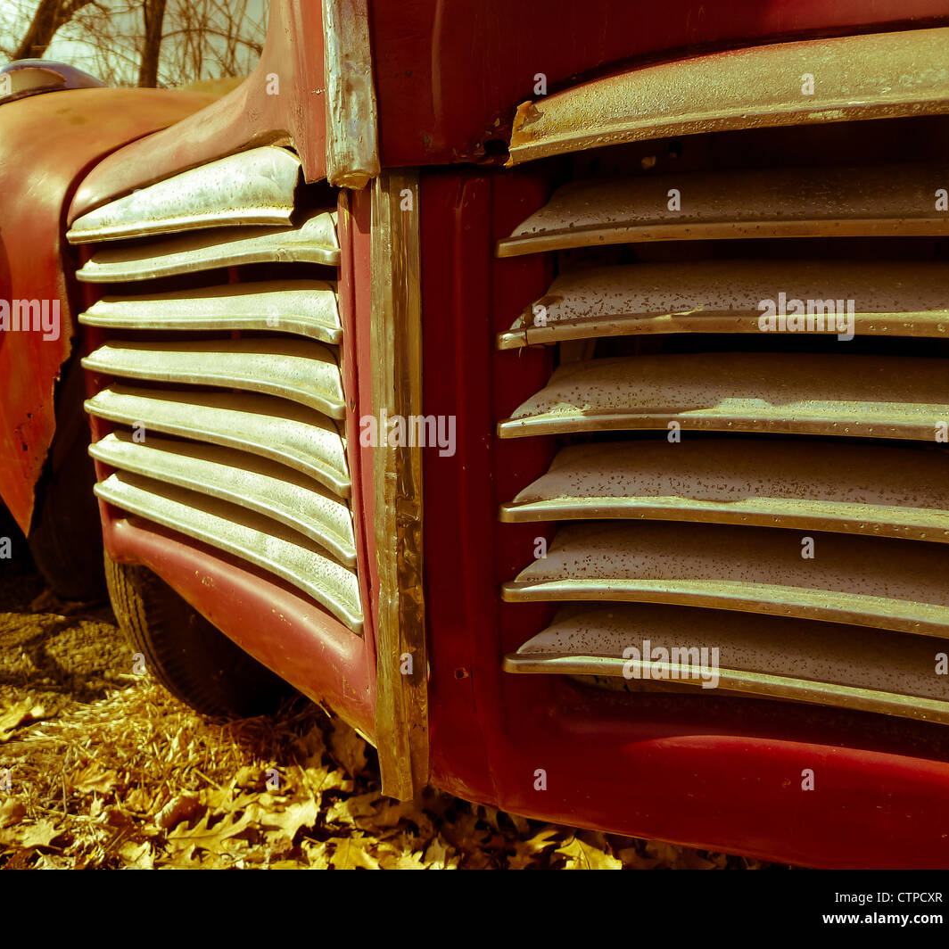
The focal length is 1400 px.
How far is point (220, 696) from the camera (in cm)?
145.7
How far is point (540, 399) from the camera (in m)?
0.910
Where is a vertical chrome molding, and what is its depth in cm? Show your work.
Location: (399, 490)
Edges: (399, 169), (403, 796)
Size in the image = sqrt((403 - 399)^2 + (796 - 169)^2) = 627 px
Physical size: about 41.9 cm
Depth = focal length * physical size / size in the image = 1400 * 41.9 / 627 = 93.6 cm
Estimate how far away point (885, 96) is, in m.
0.798
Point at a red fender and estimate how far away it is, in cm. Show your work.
Location: (37, 257)
Edges: (10, 510), (76, 89)
Size in the image = sqrt((76 - 10)^2 + (510 - 89)^2) = 426 px
Physical size: about 42.1 cm
Depth = focal length * physical size / size in the image = 1400 * 42.1 / 426 = 138.4 cm
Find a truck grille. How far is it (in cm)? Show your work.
Location: (228, 369)
Edges: (186, 174), (353, 630)
Size in the image = sqrt((353 - 186)^2 + (630 - 174)^2) = 486 px
Physical size: about 38.7 cm
Depth = focal length * physical size / size in the image = 1400 * 38.7 / 486 = 111.5 cm
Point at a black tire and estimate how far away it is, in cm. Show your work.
Location: (70, 506)
Edges: (70, 371), (70, 598)
Size in the image = 598 - 371 = 227 px
Physical size: about 26.0 cm
Depth = focal length * physical size / size in the image = 1400 * 26.0 / 227 = 160.4 cm
